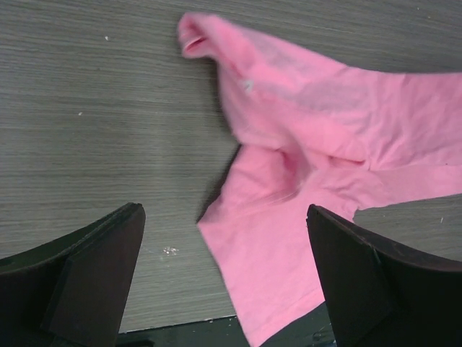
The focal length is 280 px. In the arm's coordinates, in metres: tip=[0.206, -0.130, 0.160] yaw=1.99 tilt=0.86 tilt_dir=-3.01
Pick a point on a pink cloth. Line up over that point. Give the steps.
Pink cloth: pixel (341, 137)
Where the gripper would land: (180, 183)
Offset right in the picture ≈ 0.183 m
Offset up in the picture ≈ 0.050 m
Picture right, in the arm's axes = (cos(yaw), sin(yaw)) = (cos(1.99), sin(1.99)) = (-0.407, 0.913)
Picture up, in the arm's axes = (-sin(yaw), cos(yaw)) = (-0.913, -0.407)
Move = offset right * picture right + offset up * picture up = 0.183 * (-0.407, 0.913) + 0.050 * (-0.913, -0.407) = (-0.120, 0.147) m
Target = tip + move = (0.206, -0.130) + (-0.120, 0.147) = (0.086, 0.017) m
Distance to move = sqrt((-0.120)^2 + 0.147^2) = 0.190 m
Lined up before the move (within 0.02 m)? 0.190 >= 0.02, so no
